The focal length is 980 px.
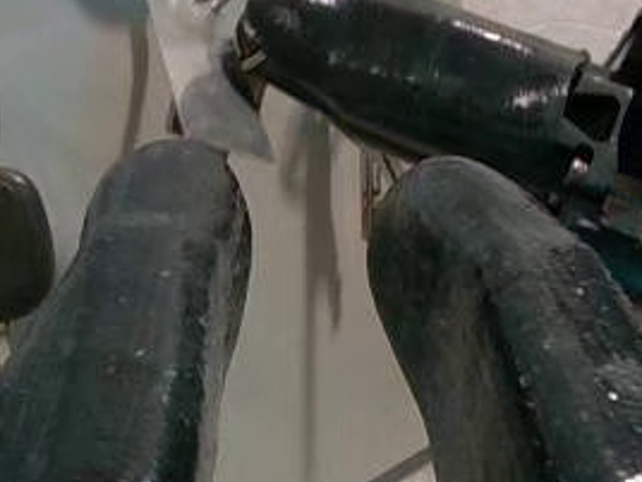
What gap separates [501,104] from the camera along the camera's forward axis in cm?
18.5

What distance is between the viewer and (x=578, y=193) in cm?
18.1

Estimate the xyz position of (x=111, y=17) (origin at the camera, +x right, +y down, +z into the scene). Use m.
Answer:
(-0.049, -0.052, 0.223)

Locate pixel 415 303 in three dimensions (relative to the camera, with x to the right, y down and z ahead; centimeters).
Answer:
(0.9, 0.6, 9.2)

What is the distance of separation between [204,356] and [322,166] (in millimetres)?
219

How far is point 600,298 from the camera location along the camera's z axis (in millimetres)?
74

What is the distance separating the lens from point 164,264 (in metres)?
0.073

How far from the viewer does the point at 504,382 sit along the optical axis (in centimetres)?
7.0

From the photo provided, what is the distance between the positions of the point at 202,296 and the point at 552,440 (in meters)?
0.026

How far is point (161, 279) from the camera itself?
0.235ft

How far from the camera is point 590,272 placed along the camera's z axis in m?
0.078

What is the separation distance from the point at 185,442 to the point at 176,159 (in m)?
0.041

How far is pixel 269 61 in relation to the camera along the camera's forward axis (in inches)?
7.82

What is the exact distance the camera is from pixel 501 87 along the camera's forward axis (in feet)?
0.607

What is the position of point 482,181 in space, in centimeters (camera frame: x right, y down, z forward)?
(1.5, -0.6, 9.5)
